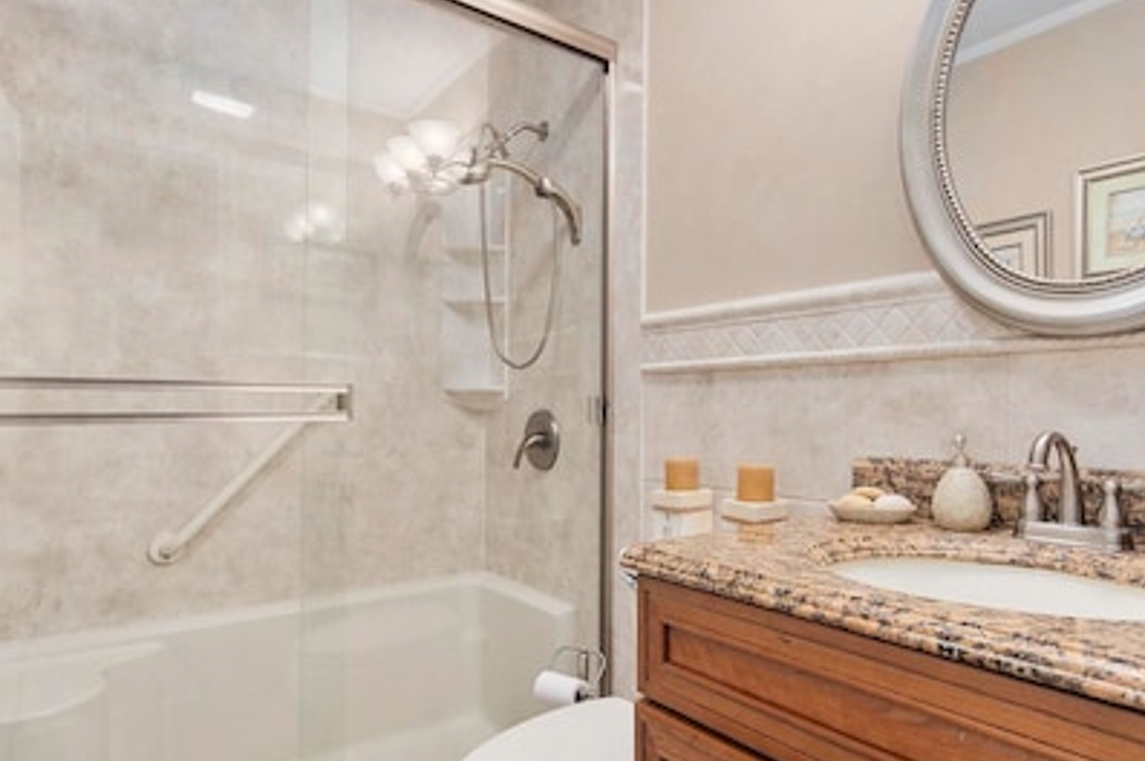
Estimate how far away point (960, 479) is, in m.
1.092
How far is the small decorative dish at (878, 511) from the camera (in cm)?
115.2
